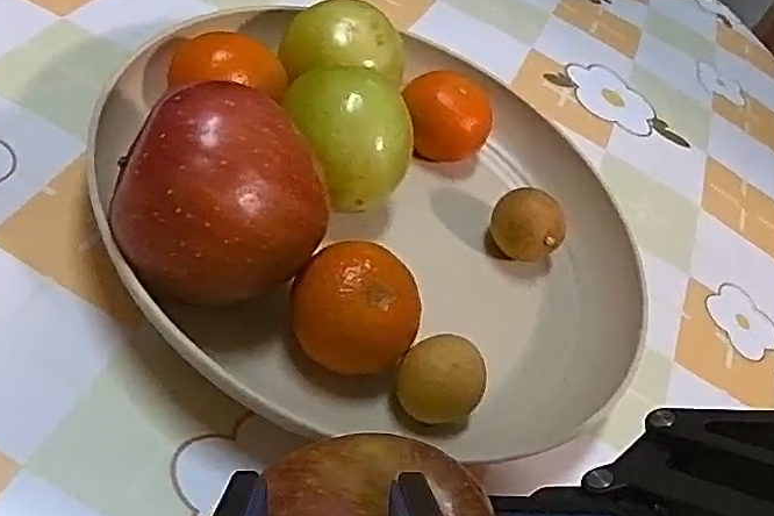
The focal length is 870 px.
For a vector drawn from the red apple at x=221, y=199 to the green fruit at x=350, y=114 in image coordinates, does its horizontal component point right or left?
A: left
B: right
B
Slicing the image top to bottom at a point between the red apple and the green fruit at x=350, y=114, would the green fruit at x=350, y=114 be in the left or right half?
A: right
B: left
A
